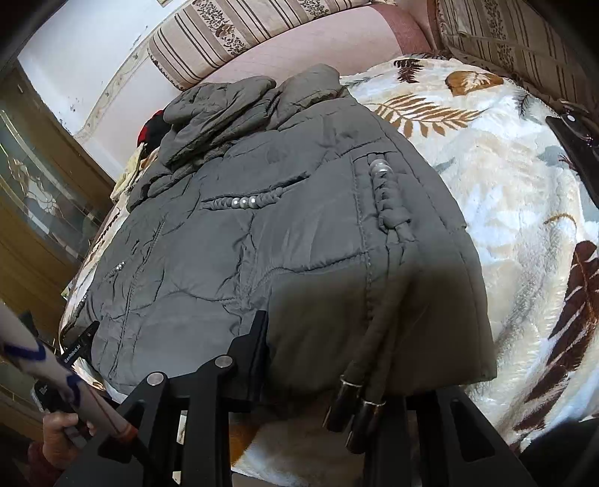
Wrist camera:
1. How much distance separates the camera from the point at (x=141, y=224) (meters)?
It's roughly 0.308 m from the lens.
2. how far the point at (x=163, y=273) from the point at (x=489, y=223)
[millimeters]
Around 248 mm, point to point.
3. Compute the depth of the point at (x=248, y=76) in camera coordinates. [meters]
About 0.496 m.
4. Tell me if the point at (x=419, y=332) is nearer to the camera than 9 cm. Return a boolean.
true
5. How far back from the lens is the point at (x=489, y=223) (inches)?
It's about 3.9 in away.
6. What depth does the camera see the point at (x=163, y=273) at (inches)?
Around 7.1 in.
